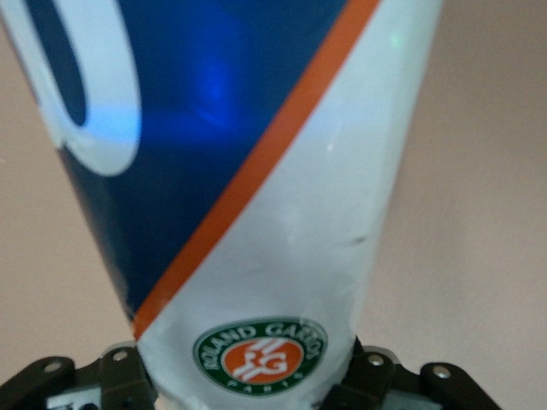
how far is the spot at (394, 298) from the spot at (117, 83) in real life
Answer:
As the crow flies, the spot at (117, 83) to the spot at (394, 298) is 7.2 inches.
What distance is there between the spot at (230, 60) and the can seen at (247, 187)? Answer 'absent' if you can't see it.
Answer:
The distance of the spot at (230, 60) from the can seen at (247, 187) is about 1.4 inches.
